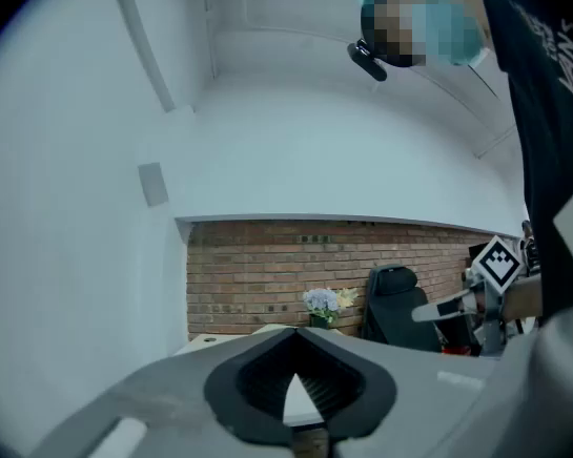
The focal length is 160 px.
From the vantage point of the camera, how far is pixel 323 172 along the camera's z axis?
0.928m

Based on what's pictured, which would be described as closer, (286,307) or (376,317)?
(376,317)

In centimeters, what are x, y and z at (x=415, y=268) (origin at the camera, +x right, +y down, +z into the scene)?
(96.3, 27.2, 95.7)

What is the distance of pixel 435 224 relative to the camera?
38.41 inches

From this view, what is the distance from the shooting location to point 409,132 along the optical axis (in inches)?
46.59

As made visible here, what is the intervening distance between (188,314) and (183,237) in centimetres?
45.9

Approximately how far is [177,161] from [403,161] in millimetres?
1602

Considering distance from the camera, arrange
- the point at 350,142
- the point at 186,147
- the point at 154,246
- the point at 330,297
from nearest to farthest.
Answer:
the point at 330,297 < the point at 154,246 < the point at 186,147 < the point at 350,142

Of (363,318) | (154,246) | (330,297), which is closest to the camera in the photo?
(330,297)

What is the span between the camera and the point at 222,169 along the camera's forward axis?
34.57 inches

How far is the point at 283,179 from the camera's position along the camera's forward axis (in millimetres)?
890

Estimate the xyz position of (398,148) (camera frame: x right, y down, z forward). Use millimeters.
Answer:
(911, -684, 1086)

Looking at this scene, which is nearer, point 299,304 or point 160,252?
point 160,252

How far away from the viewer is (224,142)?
0.940 meters

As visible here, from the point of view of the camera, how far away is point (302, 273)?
89.5 centimetres

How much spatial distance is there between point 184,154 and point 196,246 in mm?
596

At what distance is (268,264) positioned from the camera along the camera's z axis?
898mm

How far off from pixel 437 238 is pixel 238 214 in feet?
5.196

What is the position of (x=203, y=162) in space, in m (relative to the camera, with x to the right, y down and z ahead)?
(-0.503, -0.415, 0.886)

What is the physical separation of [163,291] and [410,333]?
129.6 cm

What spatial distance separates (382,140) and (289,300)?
137.4 centimetres

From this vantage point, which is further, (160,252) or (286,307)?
(286,307)

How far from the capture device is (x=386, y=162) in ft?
3.342
